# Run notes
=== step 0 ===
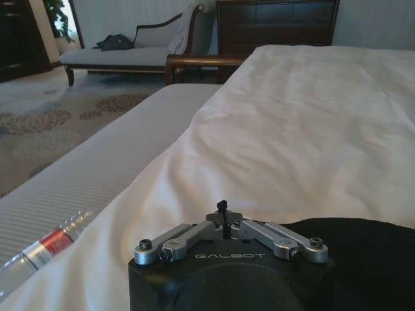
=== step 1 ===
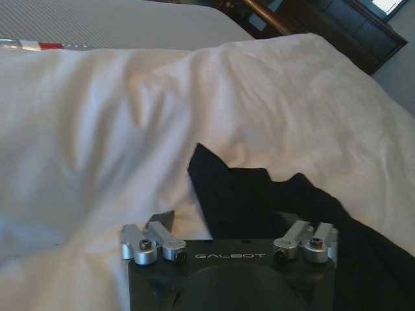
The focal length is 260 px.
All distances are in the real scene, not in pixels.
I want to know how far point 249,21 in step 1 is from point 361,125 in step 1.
2954 millimeters.
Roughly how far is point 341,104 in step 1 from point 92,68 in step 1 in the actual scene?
592 millimeters.
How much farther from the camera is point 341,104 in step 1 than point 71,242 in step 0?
234 millimeters.
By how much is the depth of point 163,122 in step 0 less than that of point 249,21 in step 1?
2126 millimeters.
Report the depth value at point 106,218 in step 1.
178 millimeters.
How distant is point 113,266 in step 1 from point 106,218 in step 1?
34 millimeters.
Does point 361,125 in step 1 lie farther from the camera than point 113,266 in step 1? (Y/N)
Y.
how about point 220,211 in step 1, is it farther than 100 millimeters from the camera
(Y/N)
Y.
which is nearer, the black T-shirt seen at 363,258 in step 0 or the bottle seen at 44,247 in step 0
The black T-shirt.
